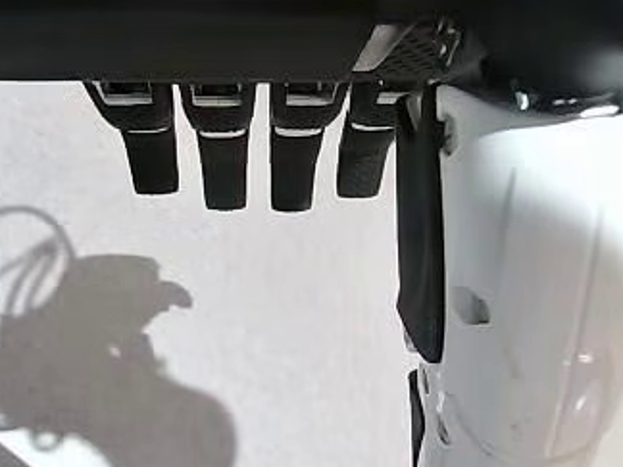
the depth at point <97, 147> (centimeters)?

66.1 cm

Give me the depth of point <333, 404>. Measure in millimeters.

690 mm

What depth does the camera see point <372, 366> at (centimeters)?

72.3 cm

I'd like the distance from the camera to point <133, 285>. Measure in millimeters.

636 mm

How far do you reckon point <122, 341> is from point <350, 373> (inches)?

10.2 in

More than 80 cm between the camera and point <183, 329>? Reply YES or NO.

NO

